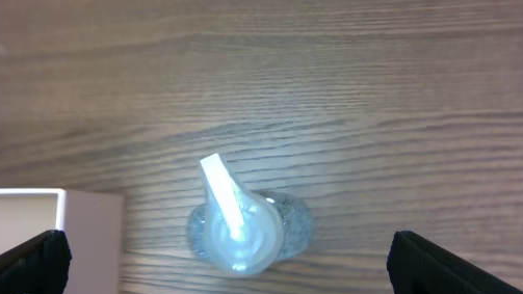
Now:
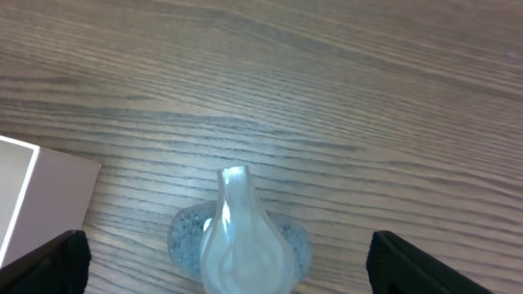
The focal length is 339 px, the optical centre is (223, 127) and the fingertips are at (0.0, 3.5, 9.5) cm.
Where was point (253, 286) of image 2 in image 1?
[247, 247]
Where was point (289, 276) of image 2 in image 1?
[276, 232]
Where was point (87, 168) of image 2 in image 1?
[112, 200]
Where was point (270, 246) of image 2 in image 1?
[254, 211]
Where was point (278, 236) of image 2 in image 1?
[262, 203]
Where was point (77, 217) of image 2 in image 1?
[112, 246]
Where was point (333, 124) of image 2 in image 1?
[318, 104]
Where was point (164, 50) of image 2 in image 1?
[153, 83]
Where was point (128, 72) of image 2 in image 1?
[127, 110]
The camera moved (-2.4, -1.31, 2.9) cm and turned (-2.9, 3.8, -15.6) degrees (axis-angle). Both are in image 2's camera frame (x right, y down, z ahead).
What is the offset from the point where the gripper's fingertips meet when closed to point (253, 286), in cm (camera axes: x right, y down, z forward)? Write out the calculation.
Same point in image 1: (247, 247)
Lens distortion: small
Corrected for the turn = (247, 247) rotated by (2.9, -3.8, 15.6) degrees = (194, 227)
Disparity in x = 194 - 253 = -59 px
Pixels from centre = 194 - 223 = -29 px
Depth = (focal length × move right - pixels from centre × move ahead) / disparity = (339 × (-2.4) - (-29) × 2.9) / (-59) = (-813.6 - (-84.1)) / (-59) = -729.5 / (-59) = 12.4 cm
Right of the camera = (x - centre x) × depth / focal length = (253 - 223) × 12.4 / 339 = 1.1 cm
Down from the camera = (y - centre y) × depth / focal length = (286 - 127) × 12.4 / 339 = 5.8 cm
Offset = (right, down, depth) - fingertips = (1.1, 5.8, 12.4) - (0.0, 3.5, 9.5) = (1.1, 2.3, 2.9) cm
Between the fingers? no
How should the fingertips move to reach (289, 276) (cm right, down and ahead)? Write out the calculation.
Same point in image 1: (276, 232)
Lens distortion: small
Corrected for the turn = (276, 232) rotated by (2.9, -3.8, 15.6) degrees = (226, 220)
Disparity in x = 226 - 289 = -63 px
Pixels from centre = 226 - 223 = 3 px
Depth = (focal length × move right - pixels from centre × move ahead) / disparity = (339 × (-2.4) - 3 × 2.9) / (-63) = (-813.6 - 8.7) / (-63) = -822.3 / (-63) = 13.1 cm
Right of the camera = (x - centre x) × depth / focal length = (289 - 223) × 13.1 / 339 = 2.6 cm
Down from the camera = (y - centre y) × depth / focal length = (276 - 127) × 13.1 / 339 = 5.8 cm
Offset = (right, down, depth) - fingertips = (2.6, 5.8, 13.1) - (0.0, 3.5, 9.5) = (2.6, 2.3, 3.6) cm
Between the fingers? no
